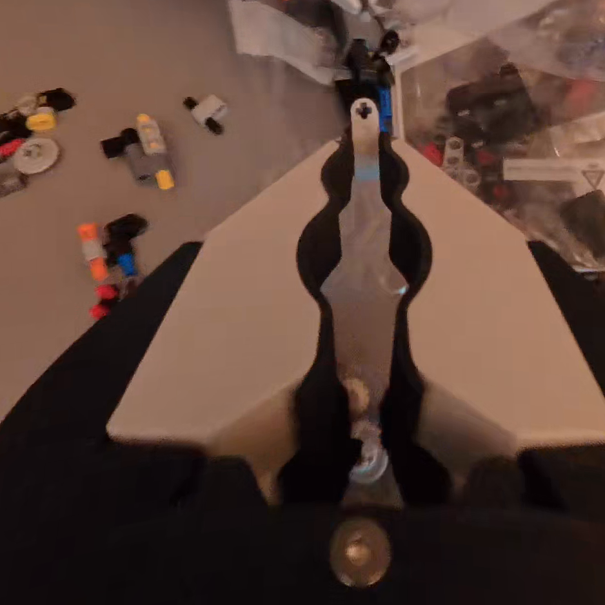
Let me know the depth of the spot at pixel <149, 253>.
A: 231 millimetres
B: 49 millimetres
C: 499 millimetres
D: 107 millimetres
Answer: A
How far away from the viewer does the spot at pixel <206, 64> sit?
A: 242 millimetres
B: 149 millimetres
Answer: A
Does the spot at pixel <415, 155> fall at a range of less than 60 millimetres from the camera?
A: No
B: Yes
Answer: A
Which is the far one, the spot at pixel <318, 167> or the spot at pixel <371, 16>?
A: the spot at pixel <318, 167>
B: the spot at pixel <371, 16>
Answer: B
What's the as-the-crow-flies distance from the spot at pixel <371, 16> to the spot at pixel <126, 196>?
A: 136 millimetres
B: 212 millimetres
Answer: A
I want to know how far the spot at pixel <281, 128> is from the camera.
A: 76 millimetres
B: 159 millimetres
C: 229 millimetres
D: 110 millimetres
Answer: C
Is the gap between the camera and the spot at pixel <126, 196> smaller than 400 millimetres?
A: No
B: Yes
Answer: B
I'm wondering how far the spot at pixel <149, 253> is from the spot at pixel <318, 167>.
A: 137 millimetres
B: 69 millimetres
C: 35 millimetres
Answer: A
